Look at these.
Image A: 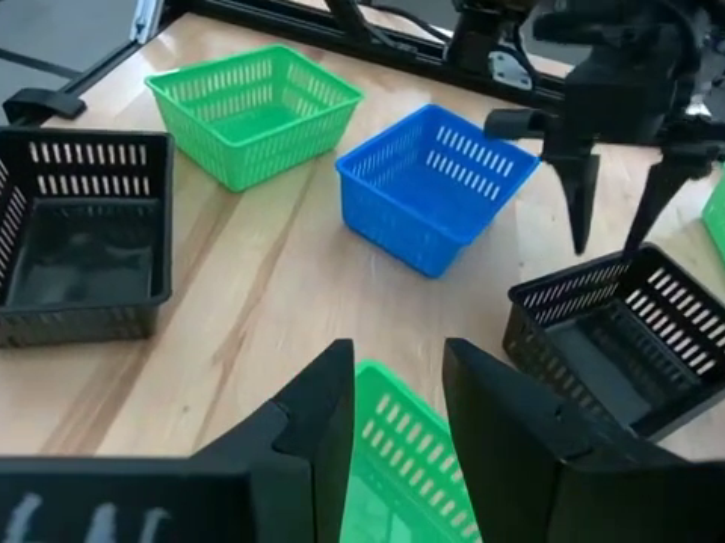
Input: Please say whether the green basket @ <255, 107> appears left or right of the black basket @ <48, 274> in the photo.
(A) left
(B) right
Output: (B)
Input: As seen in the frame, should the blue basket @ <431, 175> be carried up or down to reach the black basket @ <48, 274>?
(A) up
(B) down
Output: (B)
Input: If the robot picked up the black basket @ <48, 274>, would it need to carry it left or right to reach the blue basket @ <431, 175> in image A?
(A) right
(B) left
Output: (A)
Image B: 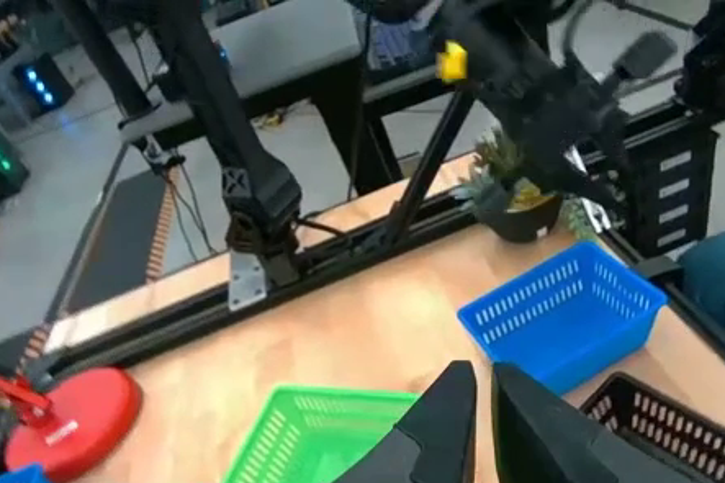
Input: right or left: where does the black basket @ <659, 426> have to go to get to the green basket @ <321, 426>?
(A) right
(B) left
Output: (B)
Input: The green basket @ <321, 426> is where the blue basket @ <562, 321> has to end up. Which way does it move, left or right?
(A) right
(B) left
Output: (B)
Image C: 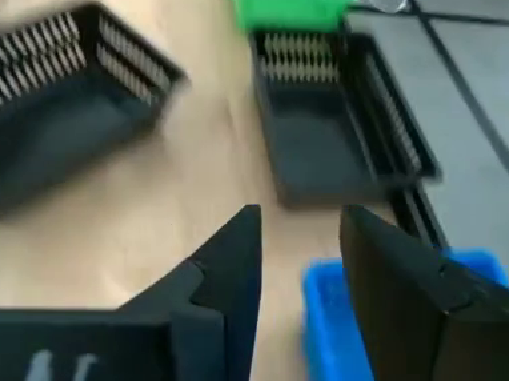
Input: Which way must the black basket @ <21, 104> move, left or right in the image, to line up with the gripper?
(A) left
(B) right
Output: (B)
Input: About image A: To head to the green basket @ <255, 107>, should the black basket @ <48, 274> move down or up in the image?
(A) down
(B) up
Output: (B)
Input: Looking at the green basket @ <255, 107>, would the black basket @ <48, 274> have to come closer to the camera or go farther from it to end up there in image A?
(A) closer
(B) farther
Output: (B)
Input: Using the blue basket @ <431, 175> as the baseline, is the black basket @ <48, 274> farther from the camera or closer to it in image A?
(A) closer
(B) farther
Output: (A)
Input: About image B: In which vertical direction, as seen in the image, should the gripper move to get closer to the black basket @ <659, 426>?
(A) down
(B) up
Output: (A)
